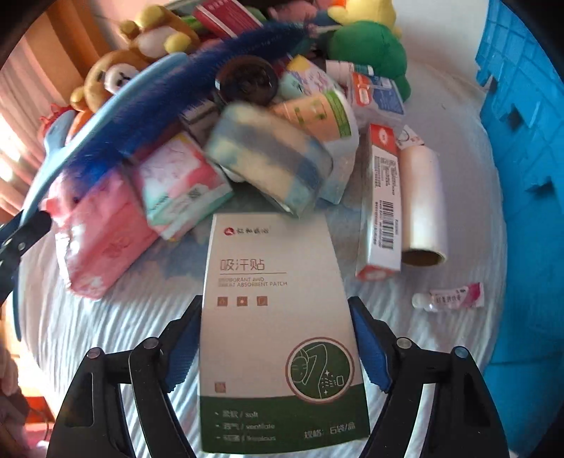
Q: Find the depth of point 366,359. Use centimetres. Format: JSON
A: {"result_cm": 8.0}
Q: camera to point 356,309 distance pls
Use centimetres. Format: JSON
A: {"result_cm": 9.9}
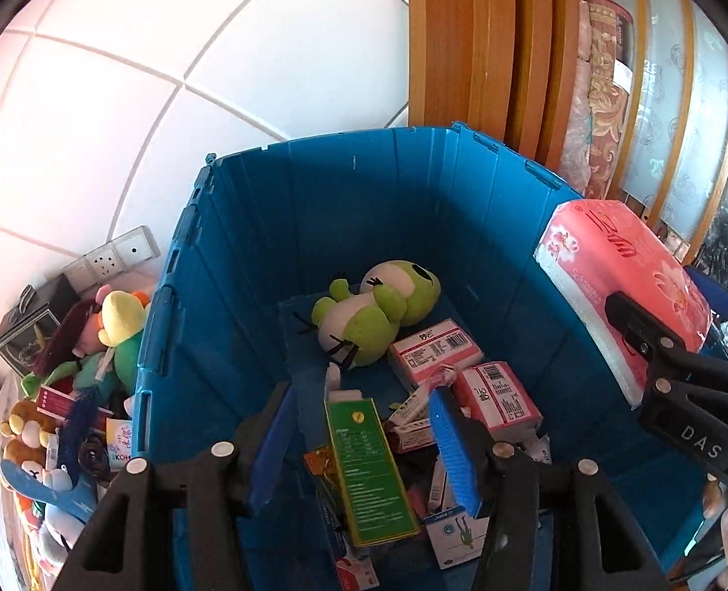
Q: Find the depth of point 255,259. Use centimetres. Format: JSON
A: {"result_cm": 43.1}
Q: camera to point 539,476 distance pls
Use centimetres. Format: JSON
A: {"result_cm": 6.1}
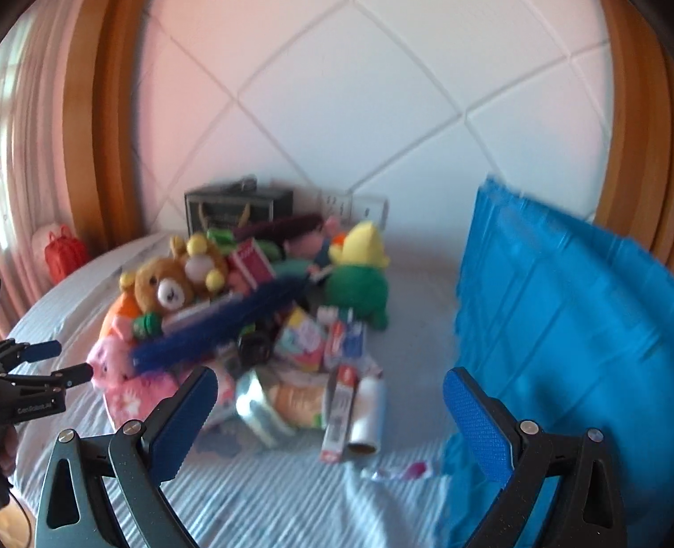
Q: Find the depth of point 287,401. Use centimetres. Format: JSON
A: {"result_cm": 29.3}
Q: camera to point 282,487 distance pls
Use centimetres. Format: JSON
A: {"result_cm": 24.4}
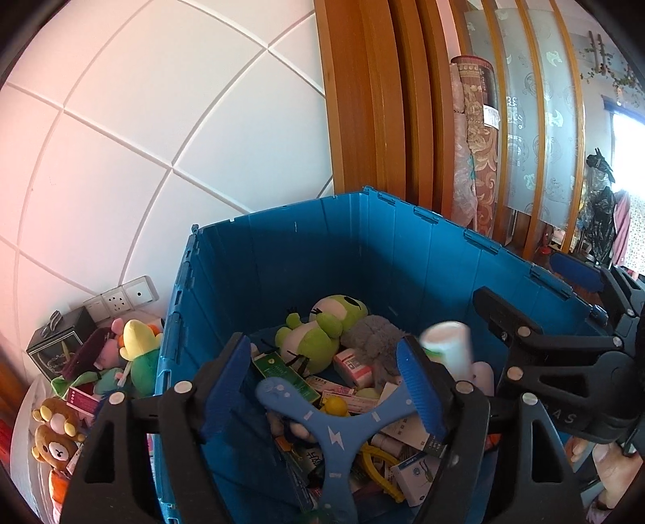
Q: Find the depth of point 510,373. Use centimetres. Format: JSON
A: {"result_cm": 7.2}
Q: camera to point 198,284 distance pls
Use centimetres. Format: JSON
A: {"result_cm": 30.2}
